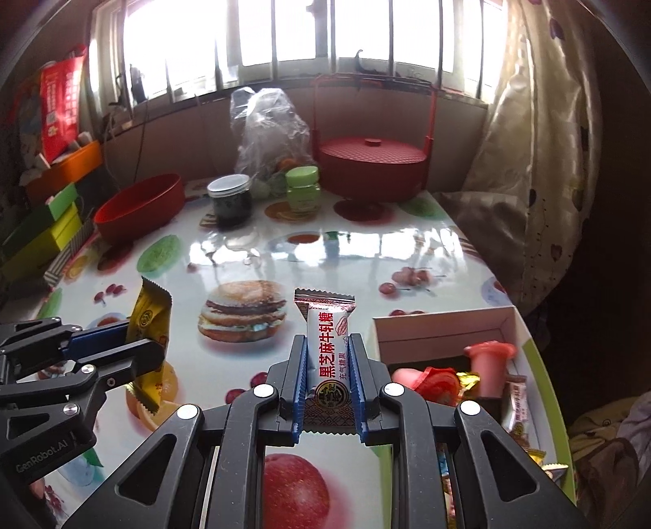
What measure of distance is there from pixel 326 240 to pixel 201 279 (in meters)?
0.167

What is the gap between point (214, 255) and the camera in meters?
0.310

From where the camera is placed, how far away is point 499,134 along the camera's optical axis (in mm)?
458

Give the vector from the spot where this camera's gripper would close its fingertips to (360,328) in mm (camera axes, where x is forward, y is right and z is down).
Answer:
(95, 32, 10)

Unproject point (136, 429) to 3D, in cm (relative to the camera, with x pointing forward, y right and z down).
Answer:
(14.1, -16.6, 13.4)

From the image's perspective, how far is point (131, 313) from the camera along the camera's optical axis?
0.237 meters

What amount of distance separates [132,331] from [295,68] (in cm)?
62.6

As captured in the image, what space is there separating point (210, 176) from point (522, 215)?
0.771 metres

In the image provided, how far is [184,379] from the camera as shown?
7.24 inches

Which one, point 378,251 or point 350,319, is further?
point 378,251

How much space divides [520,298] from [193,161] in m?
0.861

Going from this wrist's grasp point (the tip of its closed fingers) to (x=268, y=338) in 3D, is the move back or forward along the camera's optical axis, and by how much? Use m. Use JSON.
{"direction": "forward", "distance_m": 0.089}

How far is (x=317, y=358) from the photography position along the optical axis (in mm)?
104

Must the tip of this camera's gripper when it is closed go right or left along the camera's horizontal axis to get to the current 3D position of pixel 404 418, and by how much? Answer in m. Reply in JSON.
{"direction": "right", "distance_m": 0.023}

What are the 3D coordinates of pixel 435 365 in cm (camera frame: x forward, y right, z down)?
(18.9, 9.5, 7.5)

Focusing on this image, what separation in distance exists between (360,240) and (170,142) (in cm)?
56.2

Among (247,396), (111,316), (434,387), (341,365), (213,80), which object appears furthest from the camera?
(213,80)

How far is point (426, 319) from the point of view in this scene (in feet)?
0.625

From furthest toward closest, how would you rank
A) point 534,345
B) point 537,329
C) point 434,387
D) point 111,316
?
point 537,329 > point 111,316 > point 534,345 > point 434,387

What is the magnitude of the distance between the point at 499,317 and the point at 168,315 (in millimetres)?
264

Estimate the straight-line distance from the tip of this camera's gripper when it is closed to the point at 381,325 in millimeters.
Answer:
77

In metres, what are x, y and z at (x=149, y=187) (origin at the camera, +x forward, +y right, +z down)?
(0.462, -0.416, -0.213)

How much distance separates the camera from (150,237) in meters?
0.354

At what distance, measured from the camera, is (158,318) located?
111mm

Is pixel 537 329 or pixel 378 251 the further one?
pixel 537 329

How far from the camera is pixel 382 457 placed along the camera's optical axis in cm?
13.8

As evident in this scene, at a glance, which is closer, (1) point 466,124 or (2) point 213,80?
(2) point 213,80
